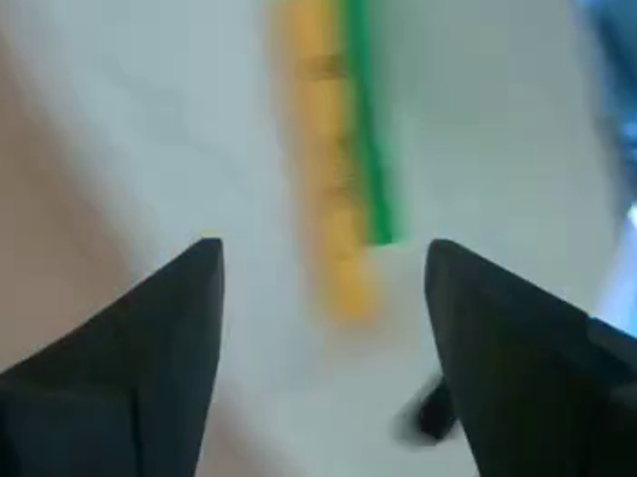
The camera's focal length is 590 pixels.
The forward distance from the fingertips along the gripper's pointing direction to the yellow marker at (318, 80) is 11cm.
